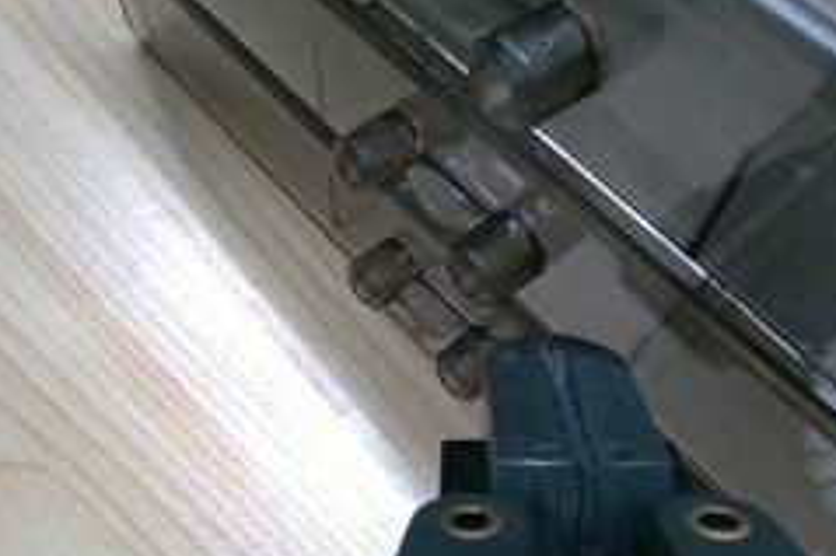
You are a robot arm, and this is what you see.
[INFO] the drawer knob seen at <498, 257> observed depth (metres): 0.091
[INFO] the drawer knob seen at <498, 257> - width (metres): 0.011
